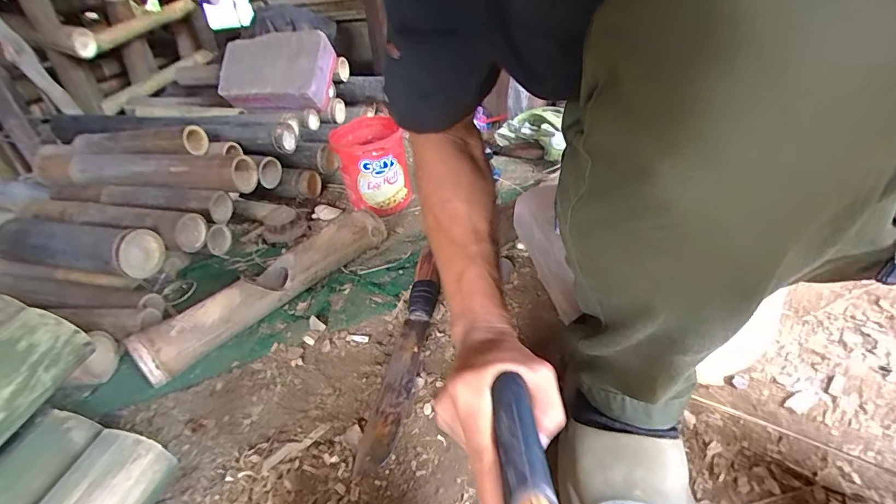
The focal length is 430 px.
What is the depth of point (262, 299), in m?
0.62
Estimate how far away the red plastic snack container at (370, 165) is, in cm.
89.0
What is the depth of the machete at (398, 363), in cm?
56.1
